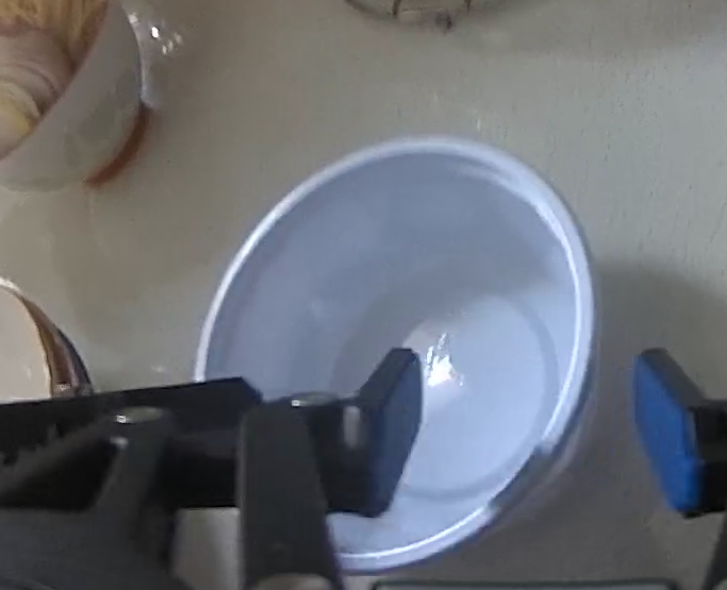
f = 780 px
- Using depth, how far is the spot at pixel (250, 451) from the spot at pixel (175, 271)? [inches] Just the number.
= 10.1
- Camera distance of the spot at pixel (175, 271)? [inches] Just the number.
= 13.3
- I'd like the distance from the camera to the spot at pixel (492, 384). [inches] Just the number.
= 8.2
- Estimate, in the real 3D scene, the distance from the spot at pixel (357, 242) to the spot at pixel (715, 522). [inches] Just the number.
= 4.8
